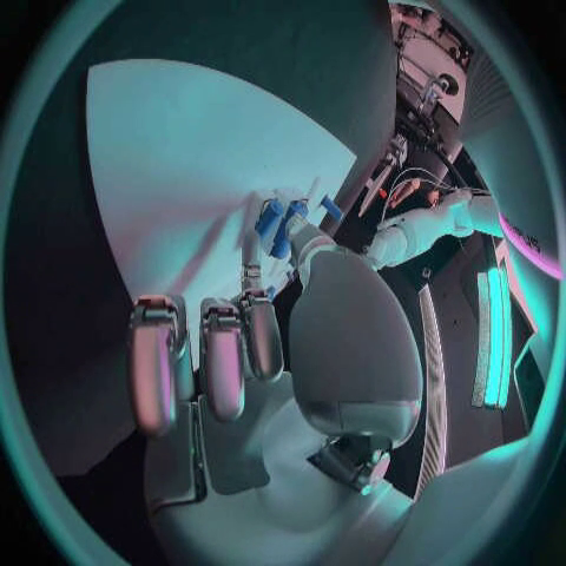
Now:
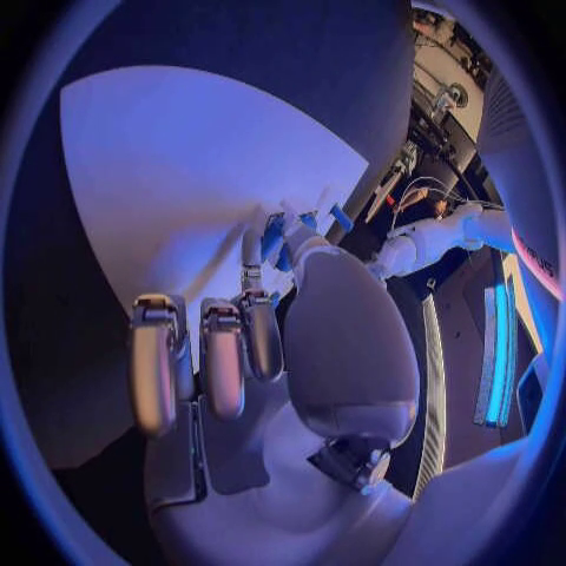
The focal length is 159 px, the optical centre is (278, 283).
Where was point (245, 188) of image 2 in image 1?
[241, 180]
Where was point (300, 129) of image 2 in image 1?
[289, 125]
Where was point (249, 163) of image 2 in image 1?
[244, 157]
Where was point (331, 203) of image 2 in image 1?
[322, 194]
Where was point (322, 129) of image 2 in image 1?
[310, 124]
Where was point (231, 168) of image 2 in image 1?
[228, 161]
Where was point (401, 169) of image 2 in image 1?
[392, 162]
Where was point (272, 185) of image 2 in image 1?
[266, 178]
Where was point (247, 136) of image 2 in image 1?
[241, 132]
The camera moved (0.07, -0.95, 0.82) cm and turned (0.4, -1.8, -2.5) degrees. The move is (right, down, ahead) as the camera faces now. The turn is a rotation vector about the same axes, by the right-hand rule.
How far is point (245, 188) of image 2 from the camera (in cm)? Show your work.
In image 1: (241, 180)
Lens distortion: too large to triangulate
Depth by eye ~ 10.2 cm
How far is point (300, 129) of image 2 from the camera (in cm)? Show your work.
In image 1: (289, 125)
Lens distortion: small
With the camera's turn undone = (289, 125) rotated by (-0.4, 1.8, 2.5) degrees = (301, 127)
Shift in y = 127 - 129 = -2 px, too small to triangulate
Depth by eye ~ 9.7 cm
